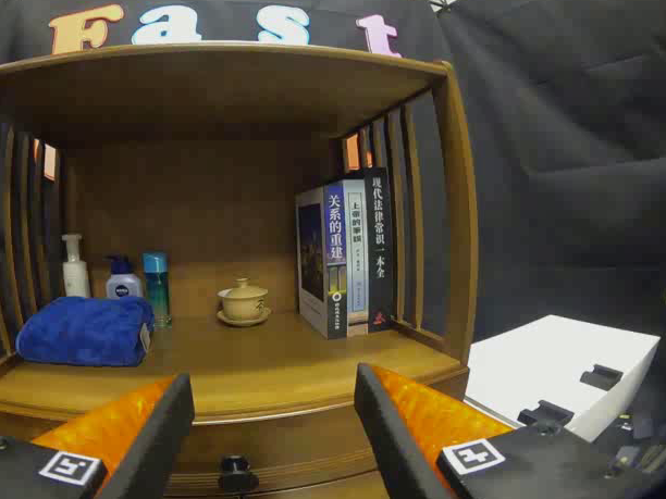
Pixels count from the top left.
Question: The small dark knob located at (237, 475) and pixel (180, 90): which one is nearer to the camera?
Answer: The small dark knob located at (237, 475)

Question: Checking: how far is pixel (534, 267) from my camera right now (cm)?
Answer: ~128.1 cm

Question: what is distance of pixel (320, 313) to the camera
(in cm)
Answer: ~58.3 cm

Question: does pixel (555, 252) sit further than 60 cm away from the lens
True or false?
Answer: True

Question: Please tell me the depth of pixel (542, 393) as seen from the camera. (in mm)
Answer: ~485 mm

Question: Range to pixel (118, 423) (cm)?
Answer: ~9.1 cm

